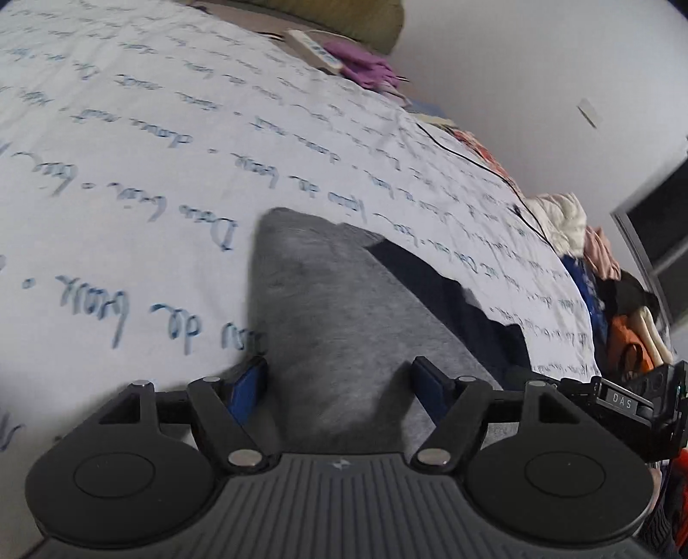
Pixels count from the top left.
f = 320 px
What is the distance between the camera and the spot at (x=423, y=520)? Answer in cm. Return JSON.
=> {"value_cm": 4.2}
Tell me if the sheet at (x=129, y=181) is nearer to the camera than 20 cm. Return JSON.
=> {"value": true}
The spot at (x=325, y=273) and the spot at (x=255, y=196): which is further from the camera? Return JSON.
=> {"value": "spot at (x=255, y=196)"}
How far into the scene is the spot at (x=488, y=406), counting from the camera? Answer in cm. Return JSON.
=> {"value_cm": 8.2}
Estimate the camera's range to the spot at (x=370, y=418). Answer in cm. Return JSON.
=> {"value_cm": 11.6}
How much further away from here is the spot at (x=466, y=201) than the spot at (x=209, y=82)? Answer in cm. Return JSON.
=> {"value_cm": 21.9}
